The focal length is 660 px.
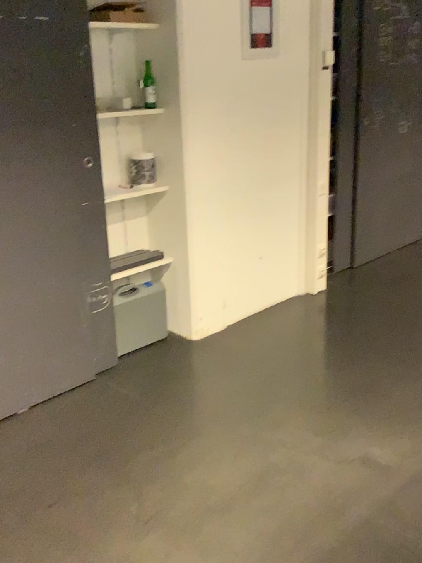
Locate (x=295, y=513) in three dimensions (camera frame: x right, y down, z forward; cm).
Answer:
(29, 79, 228)

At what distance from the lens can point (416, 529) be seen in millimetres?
2181

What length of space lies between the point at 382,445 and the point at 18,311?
1.62 meters

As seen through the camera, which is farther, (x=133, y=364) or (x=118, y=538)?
(x=133, y=364)

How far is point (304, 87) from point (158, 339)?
1733 mm

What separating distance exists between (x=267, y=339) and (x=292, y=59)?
1644 mm

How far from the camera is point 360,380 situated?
318 cm

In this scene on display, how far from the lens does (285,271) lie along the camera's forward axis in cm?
421

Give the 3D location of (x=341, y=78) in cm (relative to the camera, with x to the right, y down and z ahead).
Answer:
(87, -135, 433)

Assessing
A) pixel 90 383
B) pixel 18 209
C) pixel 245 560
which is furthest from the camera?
pixel 90 383

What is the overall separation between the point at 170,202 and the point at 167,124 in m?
0.42

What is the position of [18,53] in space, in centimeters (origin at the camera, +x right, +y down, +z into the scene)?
(-77, -91, 265)

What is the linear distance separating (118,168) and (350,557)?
209 cm

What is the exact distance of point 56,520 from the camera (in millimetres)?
2300

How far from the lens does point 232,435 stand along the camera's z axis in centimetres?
276

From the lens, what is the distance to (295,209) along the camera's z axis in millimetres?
4155

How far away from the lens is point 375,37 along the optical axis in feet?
14.6

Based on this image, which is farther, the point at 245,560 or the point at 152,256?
the point at 152,256

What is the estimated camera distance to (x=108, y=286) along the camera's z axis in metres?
3.29

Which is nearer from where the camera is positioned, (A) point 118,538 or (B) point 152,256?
(A) point 118,538

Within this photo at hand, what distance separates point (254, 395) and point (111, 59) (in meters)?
1.79

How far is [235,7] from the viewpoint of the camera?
3437 mm

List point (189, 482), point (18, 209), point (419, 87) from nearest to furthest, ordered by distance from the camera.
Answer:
point (189, 482)
point (18, 209)
point (419, 87)
